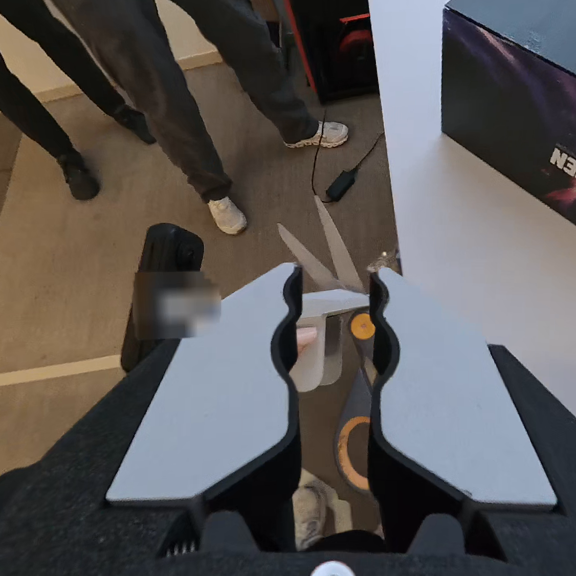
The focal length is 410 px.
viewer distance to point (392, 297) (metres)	0.11
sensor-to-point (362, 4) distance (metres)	1.41
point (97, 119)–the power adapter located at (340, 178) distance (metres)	1.36
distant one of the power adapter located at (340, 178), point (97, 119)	point (97, 119)
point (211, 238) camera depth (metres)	1.72
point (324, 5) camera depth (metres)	1.42
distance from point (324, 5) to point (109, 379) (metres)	1.52
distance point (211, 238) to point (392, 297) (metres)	1.66
